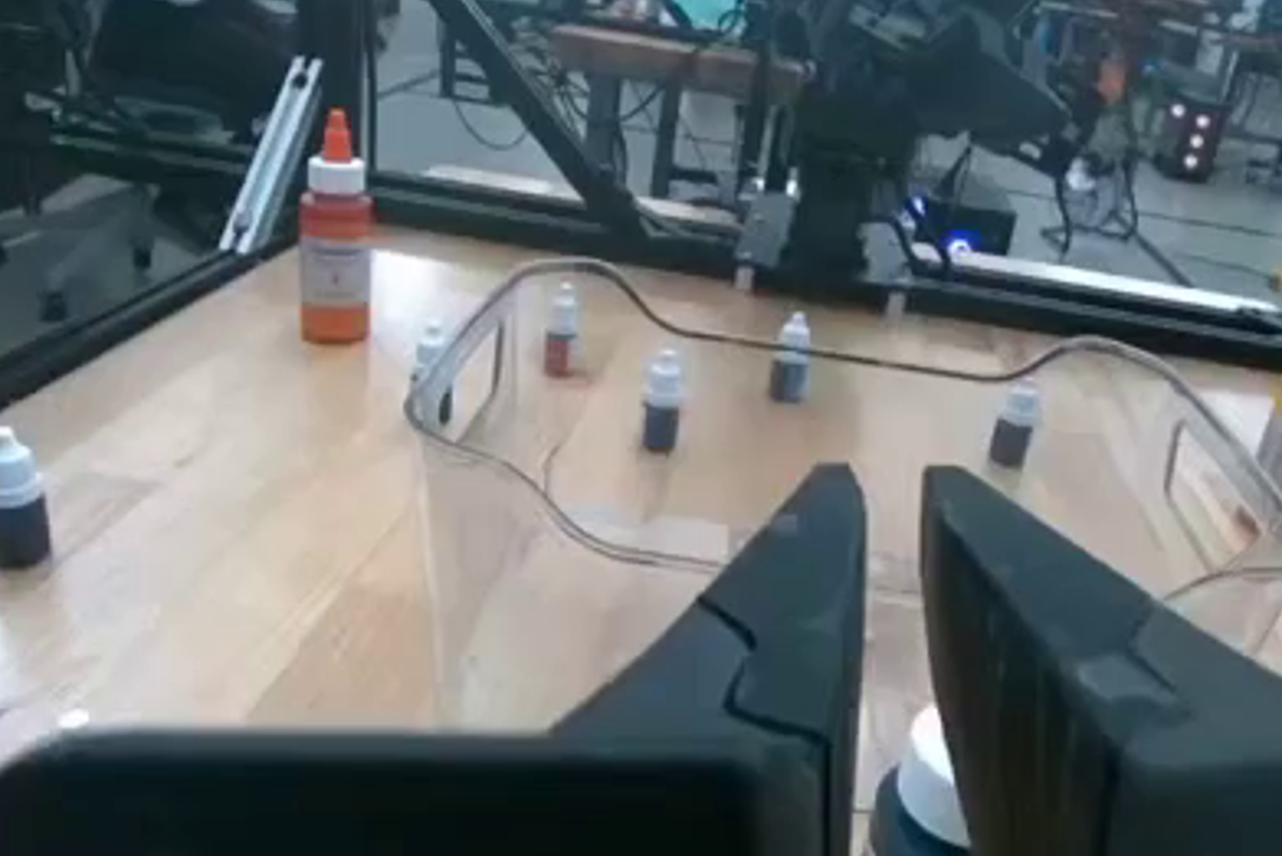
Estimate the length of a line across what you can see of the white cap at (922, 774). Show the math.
Physical span ≈ 2.2 cm
Endpoints: (912, 727), (938, 839)
Span in the image = sqrt((938 - 912)^2 + (839 - 727)^2) = 115 px
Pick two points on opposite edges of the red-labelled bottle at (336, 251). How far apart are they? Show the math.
Physical span ≈ 12.1 cm
Endpoints: (336, 109), (336, 342)
Span in the image = 342 - 109 = 233 px
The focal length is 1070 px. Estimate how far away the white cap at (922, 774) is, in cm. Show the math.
Distance from the camera = focal length * physical span / span in the image = 1070 * 2.2 / 115 = 20.5 cm
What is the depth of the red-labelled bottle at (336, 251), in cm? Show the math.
Distance from the camera = focal length * physical span / span in the image = 1070 * 12.1 / 233 = 55.6 cm
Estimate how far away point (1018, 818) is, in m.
0.074
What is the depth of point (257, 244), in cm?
67.5
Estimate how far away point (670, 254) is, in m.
0.767
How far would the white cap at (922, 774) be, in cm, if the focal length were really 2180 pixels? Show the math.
Distance from the camera = focal length * physical span / span in the image = 2180 * 2.2 / 115 = 41.7 cm
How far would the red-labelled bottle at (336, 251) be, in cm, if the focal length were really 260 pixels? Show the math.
Distance from the camera = focal length * physical span / span in the image = 260 * 12.1 / 233 = 13.5 cm
